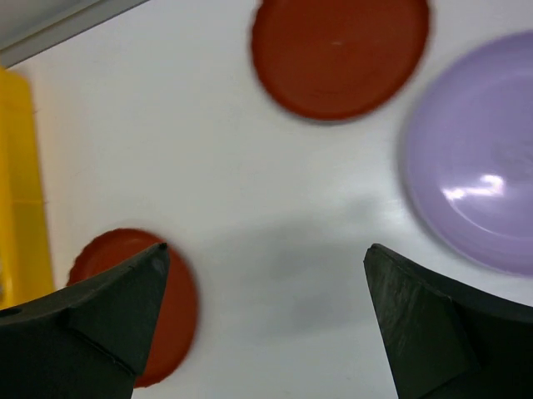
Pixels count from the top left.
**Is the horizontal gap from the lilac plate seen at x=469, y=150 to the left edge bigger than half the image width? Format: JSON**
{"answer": "yes"}

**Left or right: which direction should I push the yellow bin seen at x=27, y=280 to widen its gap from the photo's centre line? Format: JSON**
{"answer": "left"}

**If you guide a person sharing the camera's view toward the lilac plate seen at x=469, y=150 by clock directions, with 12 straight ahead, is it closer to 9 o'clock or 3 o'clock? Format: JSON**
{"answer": "3 o'clock"}

